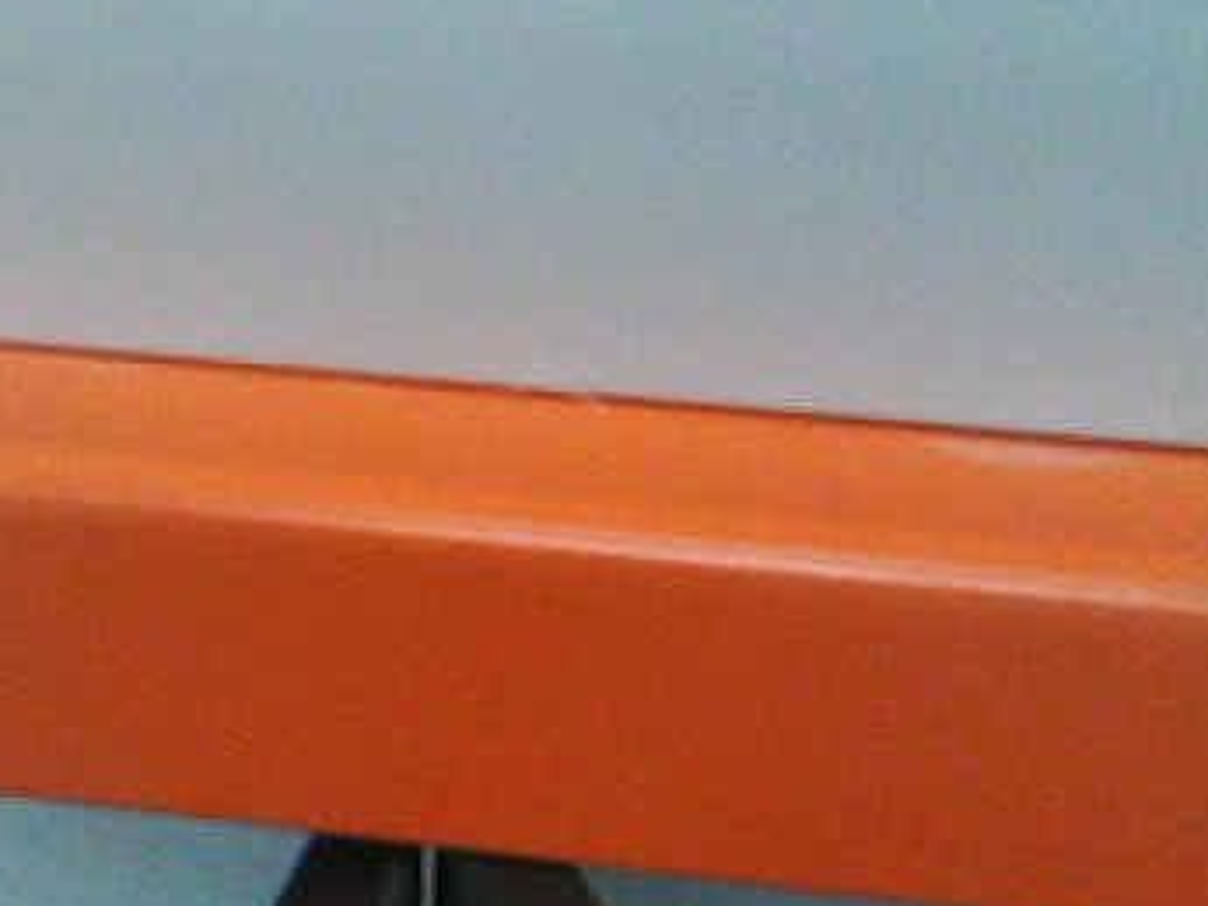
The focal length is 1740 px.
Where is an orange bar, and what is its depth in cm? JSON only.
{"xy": [1171, 690], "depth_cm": 9.7}
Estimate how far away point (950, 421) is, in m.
0.114
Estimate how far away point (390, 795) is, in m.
0.104
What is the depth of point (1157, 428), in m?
0.111
